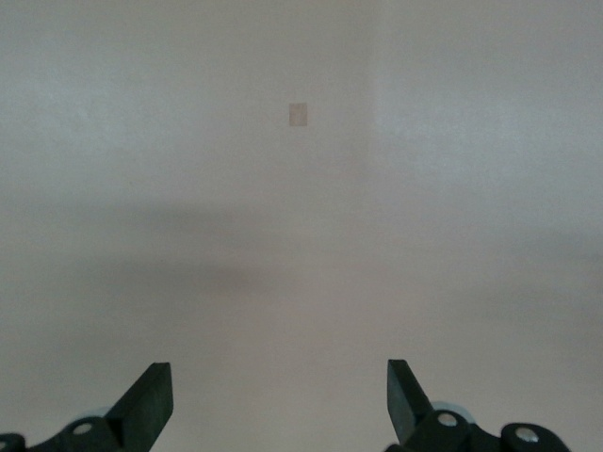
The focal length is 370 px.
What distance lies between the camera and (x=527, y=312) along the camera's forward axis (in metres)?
0.51

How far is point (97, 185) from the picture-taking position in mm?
509

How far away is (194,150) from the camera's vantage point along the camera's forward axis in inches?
19.50

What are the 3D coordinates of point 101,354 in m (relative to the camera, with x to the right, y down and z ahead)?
(-0.310, 0.190, 0.552)

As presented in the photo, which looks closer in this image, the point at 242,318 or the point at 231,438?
the point at 242,318

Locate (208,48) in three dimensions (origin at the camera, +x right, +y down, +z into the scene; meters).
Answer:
(-0.124, -0.237, 0.472)

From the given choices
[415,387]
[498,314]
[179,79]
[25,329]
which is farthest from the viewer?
[25,329]

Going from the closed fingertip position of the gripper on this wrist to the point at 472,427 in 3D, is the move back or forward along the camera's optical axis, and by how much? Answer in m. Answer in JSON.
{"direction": "back", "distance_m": 0.063}

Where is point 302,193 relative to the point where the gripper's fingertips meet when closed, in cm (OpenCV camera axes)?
(0.8, -11.2, 33.5)

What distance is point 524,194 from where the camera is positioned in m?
0.49

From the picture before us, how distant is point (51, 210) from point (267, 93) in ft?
1.15

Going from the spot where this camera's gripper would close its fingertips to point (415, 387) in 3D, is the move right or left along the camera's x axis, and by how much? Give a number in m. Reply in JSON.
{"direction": "right", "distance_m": 0.048}

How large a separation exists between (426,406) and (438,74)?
1.490 feet

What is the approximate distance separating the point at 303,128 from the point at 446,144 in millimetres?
189

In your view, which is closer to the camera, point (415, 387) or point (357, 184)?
point (415, 387)

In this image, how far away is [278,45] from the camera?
0.47m

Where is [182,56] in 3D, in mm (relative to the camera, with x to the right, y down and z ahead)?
(-160, -227, 475)

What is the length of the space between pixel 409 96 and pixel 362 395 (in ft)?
1.41

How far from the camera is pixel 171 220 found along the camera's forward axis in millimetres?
513

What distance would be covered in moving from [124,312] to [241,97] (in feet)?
1.16

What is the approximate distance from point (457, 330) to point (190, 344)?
0.39 metres

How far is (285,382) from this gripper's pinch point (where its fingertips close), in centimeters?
41.9

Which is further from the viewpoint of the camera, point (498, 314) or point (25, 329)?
point (25, 329)

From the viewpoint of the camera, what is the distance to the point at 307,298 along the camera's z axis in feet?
1.72

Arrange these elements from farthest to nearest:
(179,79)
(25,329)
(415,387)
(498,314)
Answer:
(25,329) → (498,314) → (179,79) → (415,387)

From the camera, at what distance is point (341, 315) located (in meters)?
0.53

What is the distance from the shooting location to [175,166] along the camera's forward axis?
19.68 inches
